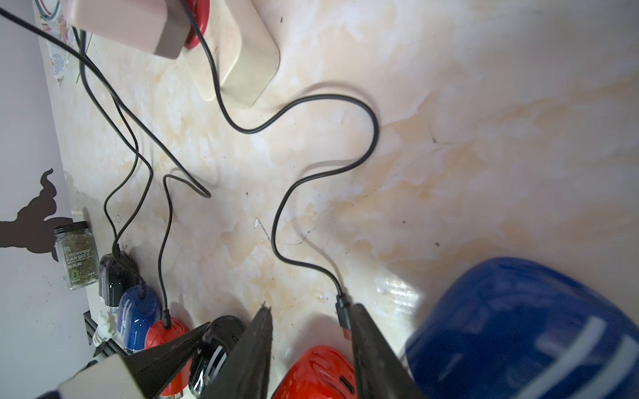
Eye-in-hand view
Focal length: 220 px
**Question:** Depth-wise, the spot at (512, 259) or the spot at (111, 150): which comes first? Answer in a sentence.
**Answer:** The spot at (512, 259) sits closer.

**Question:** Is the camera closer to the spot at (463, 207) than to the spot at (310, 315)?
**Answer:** Yes.

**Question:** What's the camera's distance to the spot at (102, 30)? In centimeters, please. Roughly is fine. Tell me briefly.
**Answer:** Roughly 10 centimeters.

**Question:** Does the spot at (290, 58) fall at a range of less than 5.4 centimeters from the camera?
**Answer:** No.

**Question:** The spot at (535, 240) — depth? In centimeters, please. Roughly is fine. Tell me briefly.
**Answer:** 8 centimeters, roughly.

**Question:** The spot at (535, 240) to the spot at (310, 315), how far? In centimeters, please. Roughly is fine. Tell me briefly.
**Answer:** About 12 centimeters apart.

